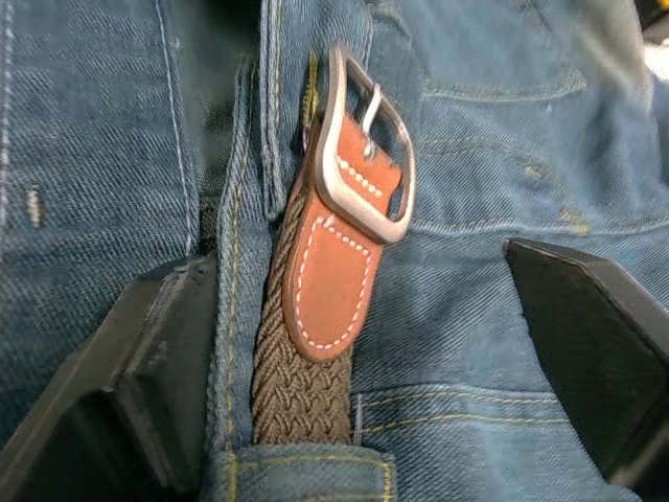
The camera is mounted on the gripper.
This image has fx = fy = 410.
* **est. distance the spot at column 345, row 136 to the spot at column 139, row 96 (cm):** 5.6
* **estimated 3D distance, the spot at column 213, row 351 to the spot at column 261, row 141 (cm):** 4.9
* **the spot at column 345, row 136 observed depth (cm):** 9.8
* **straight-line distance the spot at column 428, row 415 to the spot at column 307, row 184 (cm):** 6.6
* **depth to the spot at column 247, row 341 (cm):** 8.7
